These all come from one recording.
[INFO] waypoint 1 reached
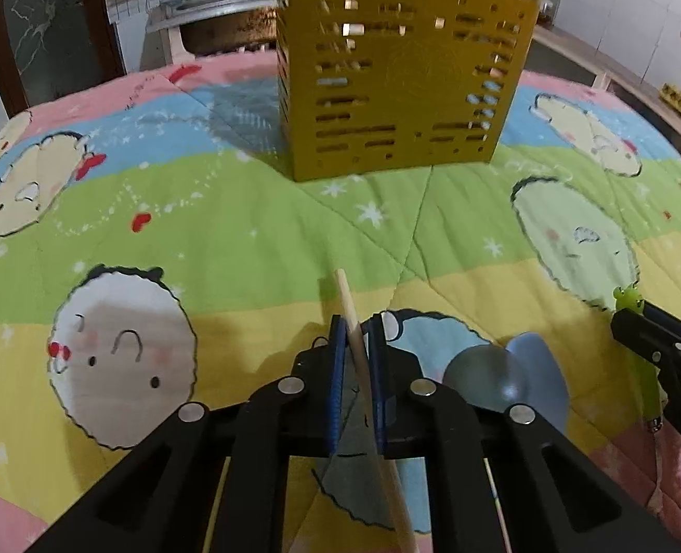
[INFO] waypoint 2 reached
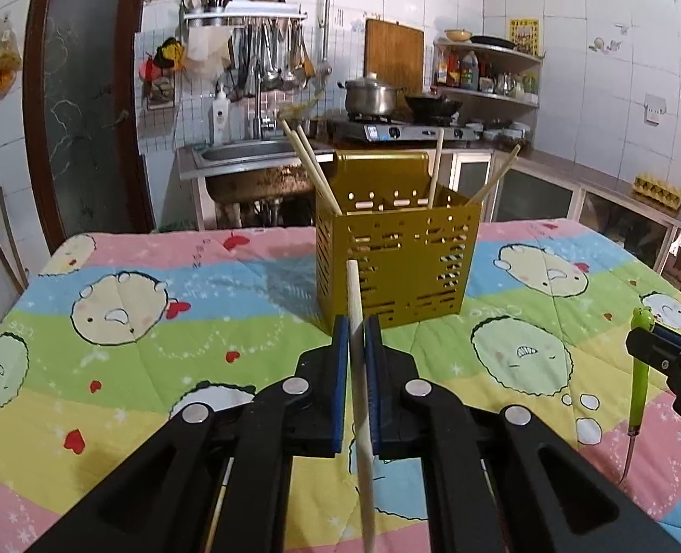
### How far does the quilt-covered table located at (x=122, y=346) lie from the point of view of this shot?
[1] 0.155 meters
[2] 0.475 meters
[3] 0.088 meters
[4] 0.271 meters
[4] 0.271 meters

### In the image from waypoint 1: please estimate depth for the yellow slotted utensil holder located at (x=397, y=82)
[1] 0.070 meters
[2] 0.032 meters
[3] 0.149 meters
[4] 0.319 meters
[3] 0.149 meters

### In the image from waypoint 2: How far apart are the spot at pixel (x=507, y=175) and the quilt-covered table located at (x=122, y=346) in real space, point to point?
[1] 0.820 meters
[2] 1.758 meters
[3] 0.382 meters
[2] 1.758 meters

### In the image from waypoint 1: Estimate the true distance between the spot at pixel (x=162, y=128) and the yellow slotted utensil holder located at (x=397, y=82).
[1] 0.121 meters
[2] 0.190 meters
[2] 0.190 meters

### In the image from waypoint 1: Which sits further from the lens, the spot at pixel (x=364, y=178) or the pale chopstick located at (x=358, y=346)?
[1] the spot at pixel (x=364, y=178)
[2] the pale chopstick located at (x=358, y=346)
[1] the spot at pixel (x=364, y=178)

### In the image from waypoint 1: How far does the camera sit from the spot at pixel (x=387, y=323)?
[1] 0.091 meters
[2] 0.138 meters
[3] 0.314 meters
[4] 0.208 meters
[2] 0.138 meters

